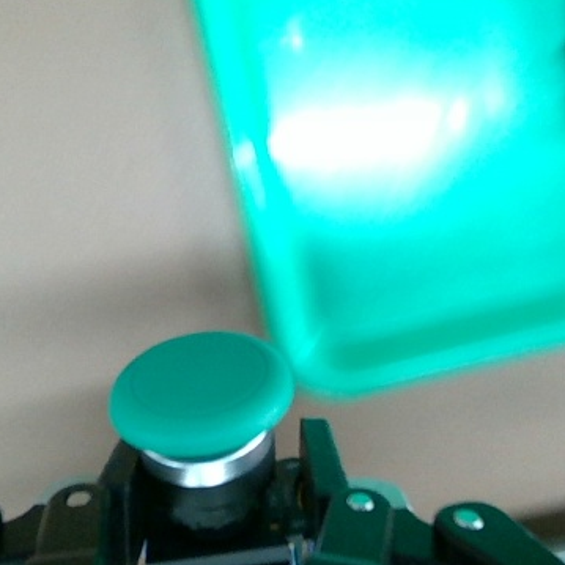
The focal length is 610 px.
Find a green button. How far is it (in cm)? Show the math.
Position in the image: (205, 391)
Endpoints: (112, 395), (291, 395)
Size in pixels = 291 − 112 = 179 px
Real size ≈ 3.8 cm
Depth = focal length × real size / size in pixels = 610 × 3.8 / 179 = 12.9 cm
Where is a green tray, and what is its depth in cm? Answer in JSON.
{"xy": [447, 222], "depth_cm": 29.1}
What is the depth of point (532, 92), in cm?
28.9
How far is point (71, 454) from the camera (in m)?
0.295
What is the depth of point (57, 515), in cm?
11.1
